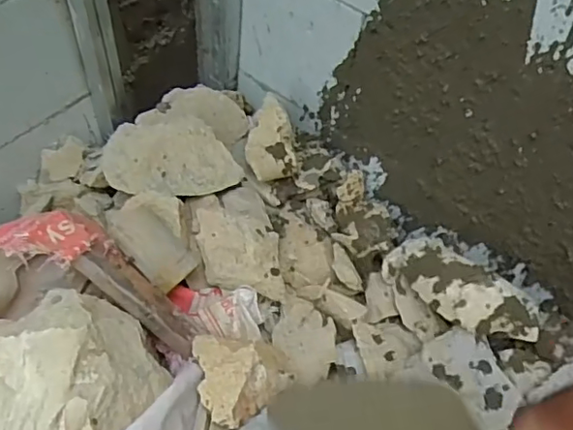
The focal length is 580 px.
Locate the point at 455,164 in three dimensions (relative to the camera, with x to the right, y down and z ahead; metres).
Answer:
(0.221, -0.067, 0.774)

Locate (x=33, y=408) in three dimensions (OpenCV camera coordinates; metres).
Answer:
(-0.244, 0.187, 0.545)

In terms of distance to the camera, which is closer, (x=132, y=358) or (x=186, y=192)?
(x=132, y=358)

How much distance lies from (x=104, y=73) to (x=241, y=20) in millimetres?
213

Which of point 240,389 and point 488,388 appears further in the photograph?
point 488,388

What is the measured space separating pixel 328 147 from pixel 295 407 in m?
0.41

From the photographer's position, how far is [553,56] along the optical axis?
607 millimetres

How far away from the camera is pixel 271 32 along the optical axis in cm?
83.4

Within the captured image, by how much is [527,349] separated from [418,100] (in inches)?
14.33

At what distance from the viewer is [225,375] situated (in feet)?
2.11

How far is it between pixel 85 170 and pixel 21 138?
0.10 meters

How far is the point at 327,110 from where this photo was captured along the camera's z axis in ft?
2.85

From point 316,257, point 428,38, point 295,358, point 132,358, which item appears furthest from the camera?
point 316,257

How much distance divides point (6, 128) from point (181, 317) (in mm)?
363

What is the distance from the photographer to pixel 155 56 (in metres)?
0.91

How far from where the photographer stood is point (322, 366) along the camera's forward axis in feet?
2.52

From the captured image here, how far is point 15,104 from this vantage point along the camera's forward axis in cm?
76.9

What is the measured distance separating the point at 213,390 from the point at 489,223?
0.43 metres

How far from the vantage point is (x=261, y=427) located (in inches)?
25.19

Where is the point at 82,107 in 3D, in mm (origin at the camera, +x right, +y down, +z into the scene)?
(-311, -163, 864)

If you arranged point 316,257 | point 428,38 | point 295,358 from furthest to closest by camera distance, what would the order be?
point 316,257, point 295,358, point 428,38

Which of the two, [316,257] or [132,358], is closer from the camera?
[132,358]

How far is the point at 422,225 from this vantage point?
2.921ft
